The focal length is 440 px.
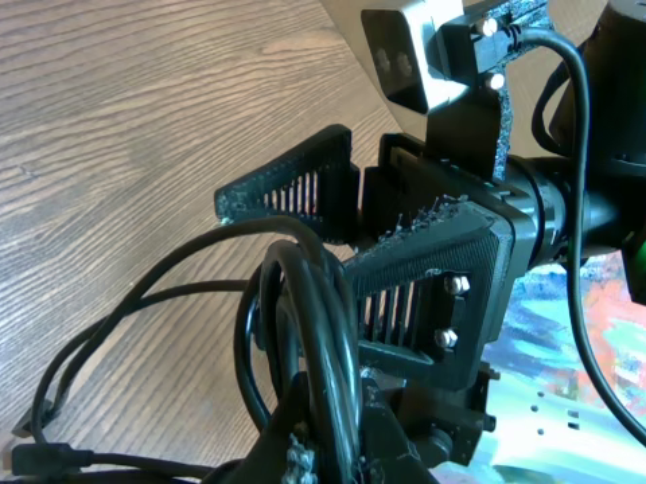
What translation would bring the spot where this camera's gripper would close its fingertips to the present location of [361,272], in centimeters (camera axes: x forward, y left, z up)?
(3.9, -0.8, 2.5)

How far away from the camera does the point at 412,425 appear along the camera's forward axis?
0.346 metres

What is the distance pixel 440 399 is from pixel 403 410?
0.032m

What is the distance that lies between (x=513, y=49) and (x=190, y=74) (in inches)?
16.42

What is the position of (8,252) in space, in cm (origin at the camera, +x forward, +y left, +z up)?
(30.9, 21.6, -0.7)

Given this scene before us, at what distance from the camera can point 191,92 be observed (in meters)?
0.483

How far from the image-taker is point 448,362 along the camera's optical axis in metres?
0.149

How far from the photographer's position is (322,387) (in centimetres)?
7.4

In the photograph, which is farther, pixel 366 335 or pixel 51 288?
pixel 51 288

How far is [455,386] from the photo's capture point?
154mm

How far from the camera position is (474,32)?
0.144 metres

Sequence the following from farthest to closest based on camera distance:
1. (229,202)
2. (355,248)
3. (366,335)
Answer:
(355,248) > (229,202) > (366,335)

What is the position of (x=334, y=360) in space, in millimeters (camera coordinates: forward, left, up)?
(76, -2, -21)

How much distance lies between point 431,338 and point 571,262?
0.318 feet

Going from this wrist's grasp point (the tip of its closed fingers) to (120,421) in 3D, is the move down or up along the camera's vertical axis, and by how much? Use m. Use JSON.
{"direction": "down", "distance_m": 0.096}

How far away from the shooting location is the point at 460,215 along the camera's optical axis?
0.441 ft

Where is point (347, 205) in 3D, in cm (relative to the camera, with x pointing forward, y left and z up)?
(24.6, -1.4, 2.1)

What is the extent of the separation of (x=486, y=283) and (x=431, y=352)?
3.3 centimetres

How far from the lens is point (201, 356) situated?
383 mm

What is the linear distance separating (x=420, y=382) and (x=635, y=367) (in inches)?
40.09

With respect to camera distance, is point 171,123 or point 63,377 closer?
point 63,377

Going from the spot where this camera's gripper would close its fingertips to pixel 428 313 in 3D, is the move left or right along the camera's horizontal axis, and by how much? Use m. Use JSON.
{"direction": "right", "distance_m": 0.033}

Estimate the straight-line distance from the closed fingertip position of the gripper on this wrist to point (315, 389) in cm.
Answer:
2.3

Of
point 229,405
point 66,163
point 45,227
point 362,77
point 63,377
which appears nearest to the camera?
point 63,377

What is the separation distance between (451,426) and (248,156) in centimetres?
35.4

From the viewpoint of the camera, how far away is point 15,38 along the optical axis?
0.365 meters

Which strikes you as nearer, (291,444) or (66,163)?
(291,444)
